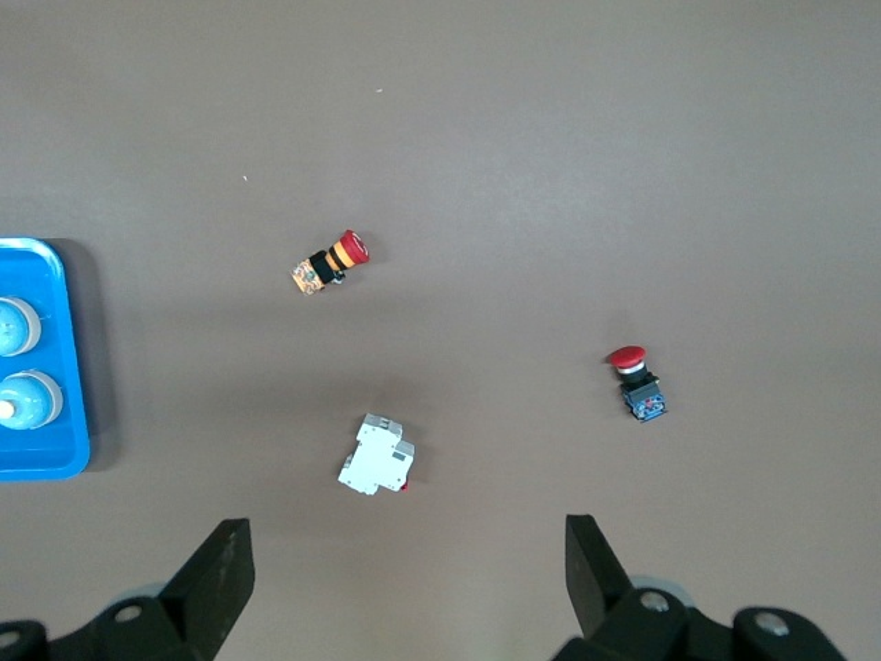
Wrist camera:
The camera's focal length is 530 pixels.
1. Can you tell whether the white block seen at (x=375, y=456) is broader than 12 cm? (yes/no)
No.
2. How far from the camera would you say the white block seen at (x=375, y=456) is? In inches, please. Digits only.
22.8
